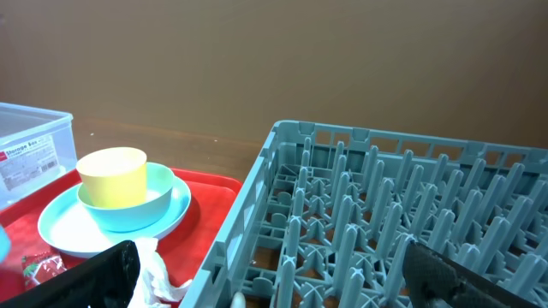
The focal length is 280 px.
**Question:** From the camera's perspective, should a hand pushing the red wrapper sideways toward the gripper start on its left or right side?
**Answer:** Left

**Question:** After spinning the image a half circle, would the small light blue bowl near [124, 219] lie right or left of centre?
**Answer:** Right

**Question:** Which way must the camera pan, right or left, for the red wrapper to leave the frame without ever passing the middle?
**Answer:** Right

